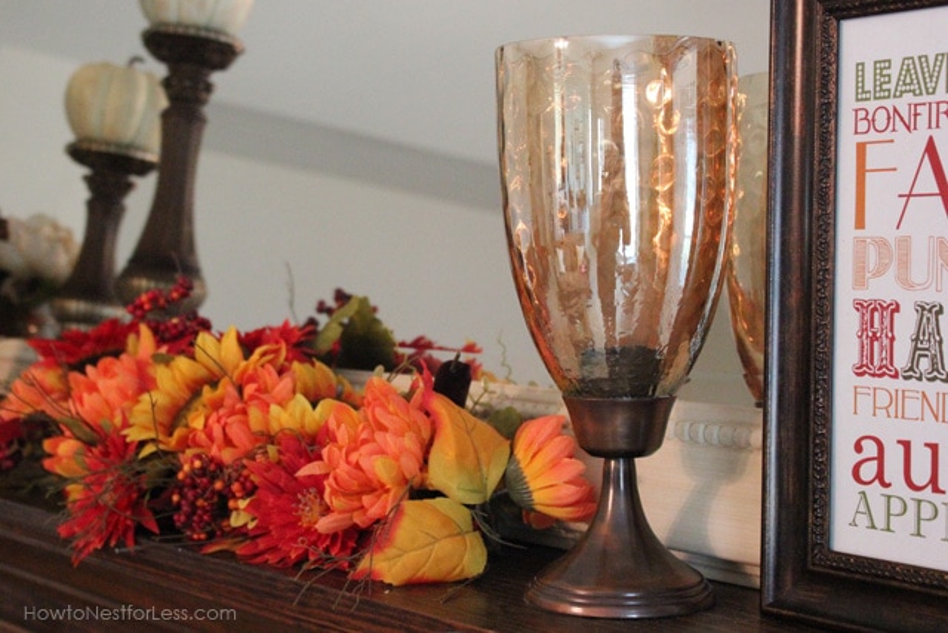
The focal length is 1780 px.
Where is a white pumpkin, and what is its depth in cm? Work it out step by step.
Position in the image: (116, 107)
Edge pixels: (70, 82), (160, 132)
Apparent size = sqrt((160 - 70)^2 + (132 - 82)^2) = 103 px
Physical size: about 10.2 cm
Depth = focal length * physical size / apparent size = 1780 * 10.2 / 103 = 176.3 cm
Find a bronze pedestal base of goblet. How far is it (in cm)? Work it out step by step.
Position in the image: (619, 527)
Edge pixels: (618, 399), (621, 617)
Apparent size = sqrt((621 - 618)^2 + (617 - 399)^2) = 218 px
Physical size: about 11.3 cm
Depth = focal length * physical size / apparent size = 1780 * 11.3 / 218 = 92.3 cm
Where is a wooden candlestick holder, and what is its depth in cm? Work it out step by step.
Position in the image: (178, 162)
Edge pixels: (160, 286), (196, 28)
Apparent size = sqrt((196 - 160)^2 + (286 - 28)^2) = 260 px
Physical size: about 22.8 cm
Depth = focal length * physical size / apparent size = 1780 * 22.8 / 260 = 156.1 cm
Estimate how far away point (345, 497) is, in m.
0.978
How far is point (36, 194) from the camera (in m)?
2.045
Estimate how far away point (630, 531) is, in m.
0.934
